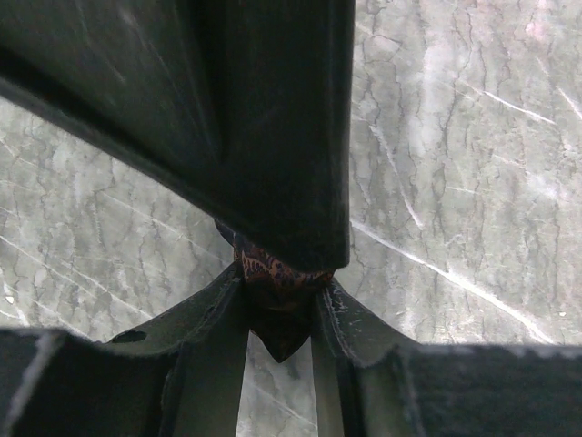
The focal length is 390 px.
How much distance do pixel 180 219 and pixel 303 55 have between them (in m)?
0.111

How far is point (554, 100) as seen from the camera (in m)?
0.162

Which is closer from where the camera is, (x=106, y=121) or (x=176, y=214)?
(x=106, y=121)

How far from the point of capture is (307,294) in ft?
0.400

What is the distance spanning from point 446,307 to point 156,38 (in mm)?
141

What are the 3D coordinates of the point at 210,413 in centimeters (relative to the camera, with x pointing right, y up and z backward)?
(-1.6, -4.0, -8.0)

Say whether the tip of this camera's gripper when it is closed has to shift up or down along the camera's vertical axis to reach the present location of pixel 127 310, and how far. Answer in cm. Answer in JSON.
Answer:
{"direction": "down", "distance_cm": 1.9}

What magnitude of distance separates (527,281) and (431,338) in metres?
0.045

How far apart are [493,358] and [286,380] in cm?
13.3

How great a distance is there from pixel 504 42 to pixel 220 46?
5.95 inches

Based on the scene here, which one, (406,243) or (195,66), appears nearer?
(195,66)

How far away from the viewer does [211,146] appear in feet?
0.234

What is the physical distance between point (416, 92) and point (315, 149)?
110 millimetres

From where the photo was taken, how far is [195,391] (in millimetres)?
67

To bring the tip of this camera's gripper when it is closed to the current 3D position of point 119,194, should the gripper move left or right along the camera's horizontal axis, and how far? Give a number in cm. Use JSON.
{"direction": "left", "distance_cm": 6.7}

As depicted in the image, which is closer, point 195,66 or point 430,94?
point 195,66

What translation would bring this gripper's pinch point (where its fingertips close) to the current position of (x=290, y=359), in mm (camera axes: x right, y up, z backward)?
(4, -37, -5)

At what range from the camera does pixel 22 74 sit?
6.1 cm

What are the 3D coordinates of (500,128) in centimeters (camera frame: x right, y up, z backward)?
(8.7, 3.7, -16.1)

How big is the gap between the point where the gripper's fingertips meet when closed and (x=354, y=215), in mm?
37

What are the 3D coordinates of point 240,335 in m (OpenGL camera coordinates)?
(-0.015, -0.035, -0.117)

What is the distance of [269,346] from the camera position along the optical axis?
13.9cm

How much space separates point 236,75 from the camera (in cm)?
6.5

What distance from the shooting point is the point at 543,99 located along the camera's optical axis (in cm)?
16.2

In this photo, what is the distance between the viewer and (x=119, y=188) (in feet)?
0.531
